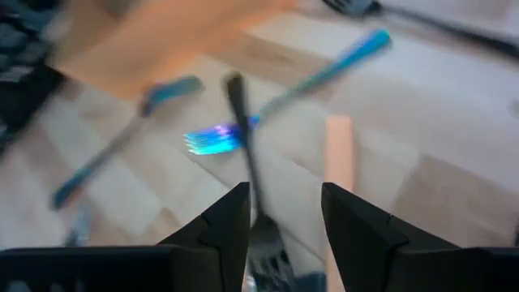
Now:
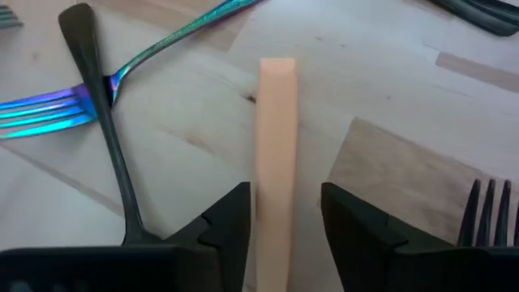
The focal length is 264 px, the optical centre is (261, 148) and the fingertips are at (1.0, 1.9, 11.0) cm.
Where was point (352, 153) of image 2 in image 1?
[419, 180]
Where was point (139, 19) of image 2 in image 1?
[270, 81]
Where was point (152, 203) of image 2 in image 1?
[271, 201]
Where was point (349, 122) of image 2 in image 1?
[417, 156]
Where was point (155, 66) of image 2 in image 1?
[279, 111]
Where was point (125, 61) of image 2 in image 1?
[260, 108]
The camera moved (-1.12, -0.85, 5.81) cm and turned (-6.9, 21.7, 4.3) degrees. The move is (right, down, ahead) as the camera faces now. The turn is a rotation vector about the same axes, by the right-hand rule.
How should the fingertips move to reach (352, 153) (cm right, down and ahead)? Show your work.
In image 1: (419, 180)
Lens distortion: small
With the camera's turn undone = (419, 180) rotated by (6.9, -21.7, -4.3) degrees = (304, 139)
Parallax in x = 304 - 352 = -48 px
Pixels from centre = 304 - 261 = 43 px
Depth = (focal length * move right - pixels from centre * move ahead) / parallax = (264 * (-1.12) - 43 * 5.81) / (-48) = (-295.68 - 249.83) / (-48) = -545.51 / (-48) = 11.4 cm
Right of the camera = (x - centre x) * depth / focal length = (352 - 261) * 11.4 / 264 = 3.9 cm
Down from the camera = (y - centre y) * depth / focal length = (153 - 148) * 11.4 / 264 = 0.2 cm
Offset = (right, down, depth) - fingertips = (3.9, 0.2, 11.4) - (1.0, 1.9, 11.0) = (2.9, -1.7, 0.4) cm
Would the fingertips close on that exact spot? maybe
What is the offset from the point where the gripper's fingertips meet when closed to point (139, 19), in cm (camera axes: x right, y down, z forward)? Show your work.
In image 1: (270, 81)
Lens distortion: small
With the camera's turn undone = (270, 81) rotated by (6.9, -21.7, -4.3) degrees = (157, 43)
Parallax in y = 43 - 19 = 24 px
Pixels from centre = 43 - 148 = -105 px
Depth = (focal length * move down - pixels from centre * move ahead) / parallax = (264 * (-0.85) - (-105) * 5.81) / 24 = (-224.4 - (-610.05)) / 24 = 385.65 / 24 = 16.1 cm
Right of the camera: about -7.6 cm
Down from the camera: about -7.9 cm
Offset = (right, down, depth) - fingertips = (-7.6, -7.9, 16.1) - (1.0, 1.9, 11.0) = (-8.6, -9.8, 5.1) cm
Would the fingertips close on that exact spot? no
